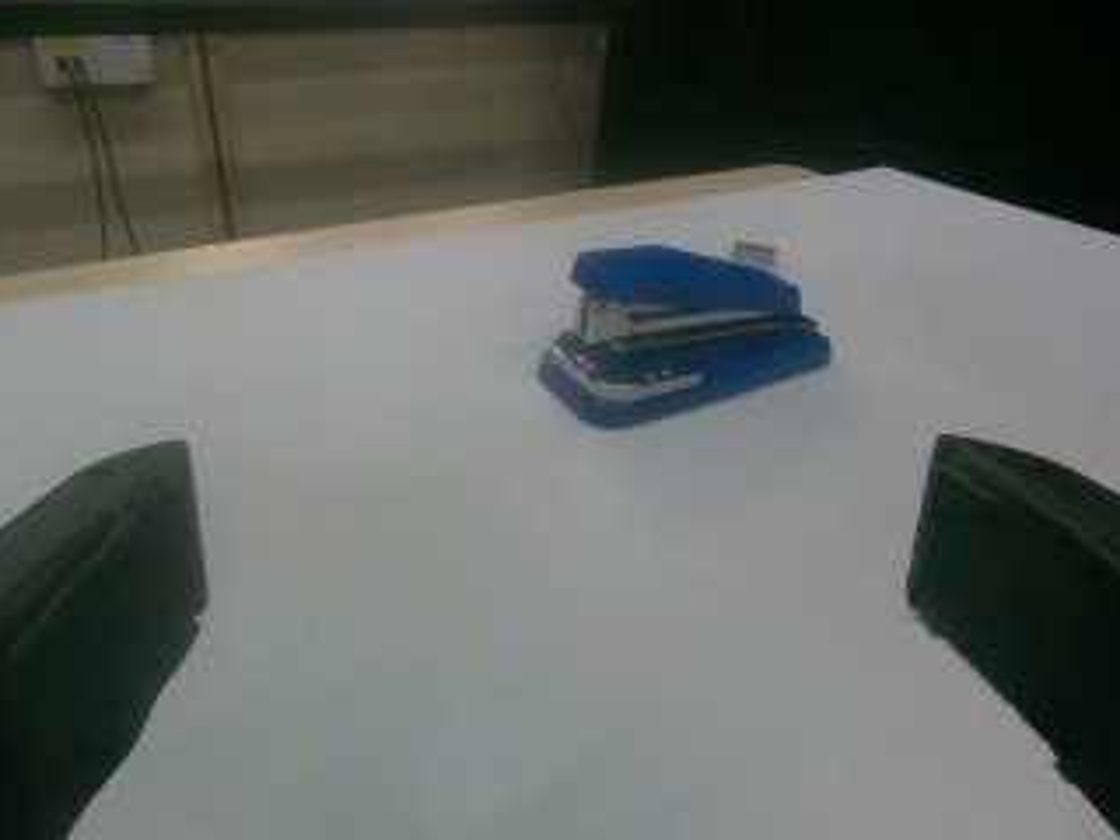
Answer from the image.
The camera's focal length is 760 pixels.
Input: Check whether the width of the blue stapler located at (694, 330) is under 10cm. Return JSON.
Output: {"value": true}
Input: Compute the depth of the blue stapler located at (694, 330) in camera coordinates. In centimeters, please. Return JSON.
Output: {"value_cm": 32.3}
